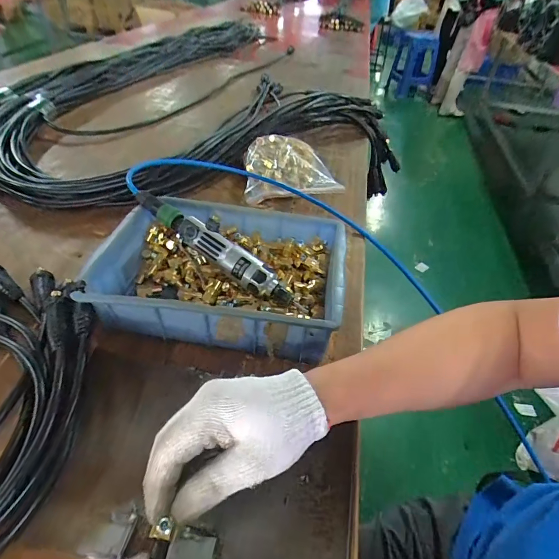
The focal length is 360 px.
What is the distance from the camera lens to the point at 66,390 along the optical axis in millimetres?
360

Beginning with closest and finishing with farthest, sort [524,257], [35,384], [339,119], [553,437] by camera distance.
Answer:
[35,384] < [339,119] < [553,437] < [524,257]

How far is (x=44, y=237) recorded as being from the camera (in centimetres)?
58.2

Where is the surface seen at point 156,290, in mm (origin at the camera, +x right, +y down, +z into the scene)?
(-165, 14, 485)

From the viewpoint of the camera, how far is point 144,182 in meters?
0.646

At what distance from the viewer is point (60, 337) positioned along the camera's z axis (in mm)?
383

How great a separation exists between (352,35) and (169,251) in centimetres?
229.0

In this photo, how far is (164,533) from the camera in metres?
0.250

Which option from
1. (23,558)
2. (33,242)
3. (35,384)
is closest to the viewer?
(23,558)

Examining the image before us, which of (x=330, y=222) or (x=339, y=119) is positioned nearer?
(x=330, y=222)

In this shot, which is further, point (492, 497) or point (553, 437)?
point (553, 437)

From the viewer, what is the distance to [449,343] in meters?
0.350

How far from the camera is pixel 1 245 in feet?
1.852

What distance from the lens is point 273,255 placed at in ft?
1.801

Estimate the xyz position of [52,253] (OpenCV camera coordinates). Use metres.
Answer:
(-0.352, -0.040, 0.561)

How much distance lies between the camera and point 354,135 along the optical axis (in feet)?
3.332

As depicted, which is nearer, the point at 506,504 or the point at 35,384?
the point at 35,384

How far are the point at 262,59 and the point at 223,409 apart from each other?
2.322 metres

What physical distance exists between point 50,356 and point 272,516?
268 millimetres

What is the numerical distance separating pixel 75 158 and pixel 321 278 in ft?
2.104

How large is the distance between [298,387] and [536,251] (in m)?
2.117

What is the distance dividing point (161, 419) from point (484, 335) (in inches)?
12.82

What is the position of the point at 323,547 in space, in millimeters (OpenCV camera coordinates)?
(36, 216, 292)
